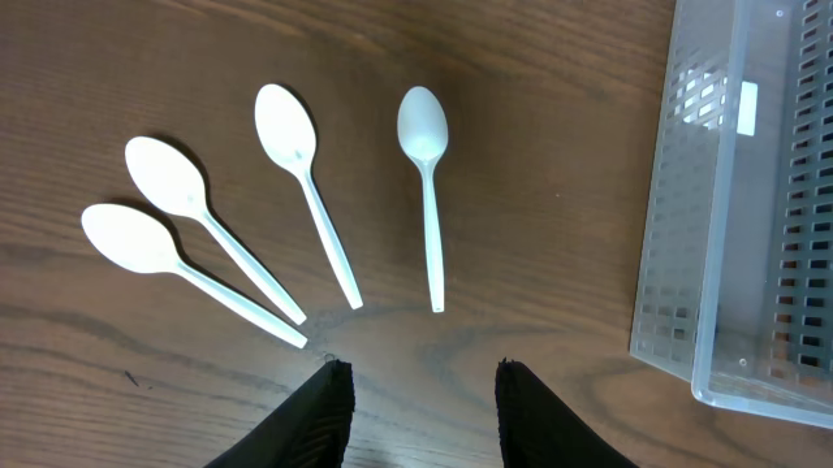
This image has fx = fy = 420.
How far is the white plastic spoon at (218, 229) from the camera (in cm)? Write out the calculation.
Physical size ≈ 17.1 cm
Endpoints: (130, 141), (305, 316)
Size in pixels = √((305 − 130)² + (316 − 141)²) = 247 px
Distance from the camera = focal length × physical size / size in pixels = 420 × 17.1 / 247 = 29.1 cm
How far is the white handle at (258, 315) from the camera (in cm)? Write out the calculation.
Physical size ≈ 10.1 cm
Endpoints: (179, 268), (305, 344)
Size in pixels = √((305 − 179)² + (344 − 268)²) = 147 px
Distance from the camera = focal length × physical size / size in pixels = 420 × 10.1 / 147 = 28.9 cm
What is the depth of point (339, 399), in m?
0.09
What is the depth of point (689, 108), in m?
0.30
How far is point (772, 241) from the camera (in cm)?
32.8
